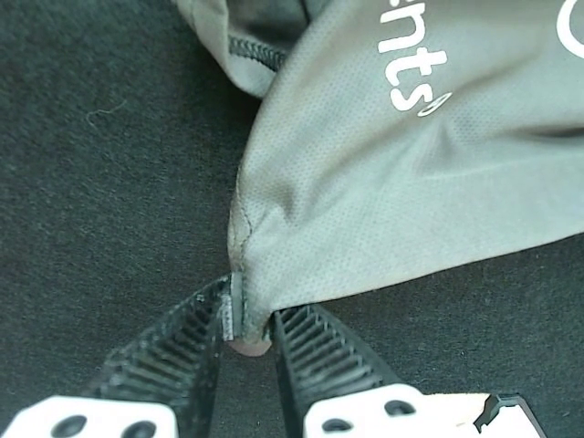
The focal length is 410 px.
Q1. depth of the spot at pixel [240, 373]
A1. The camera is 21.7 centimeters from the spot at pixel [240, 373].

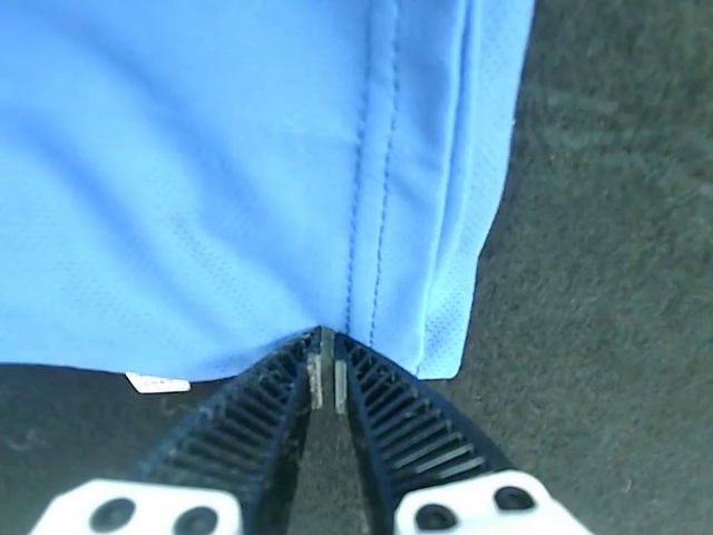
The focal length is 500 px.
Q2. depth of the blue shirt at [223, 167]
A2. The camera is 11.8 centimeters from the blue shirt at [223, 167].

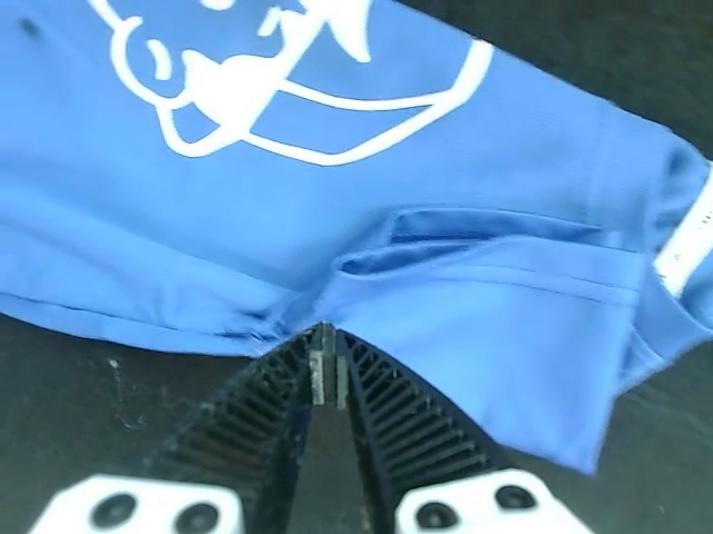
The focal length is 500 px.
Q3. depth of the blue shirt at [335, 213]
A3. The camera is 19.3 centimeters from the blue shirt at [335, 213].

